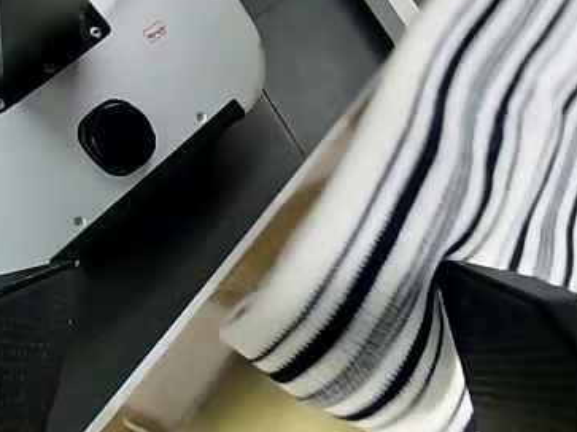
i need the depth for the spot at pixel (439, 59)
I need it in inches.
About 4 in
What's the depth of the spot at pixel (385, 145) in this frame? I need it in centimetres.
About 10 cm
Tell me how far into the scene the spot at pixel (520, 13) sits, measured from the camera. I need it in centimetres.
About 12 cm
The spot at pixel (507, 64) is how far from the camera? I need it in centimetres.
About 12 cm
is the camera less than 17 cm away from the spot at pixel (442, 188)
Yes
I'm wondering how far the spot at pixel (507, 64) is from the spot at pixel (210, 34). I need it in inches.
About 21 in
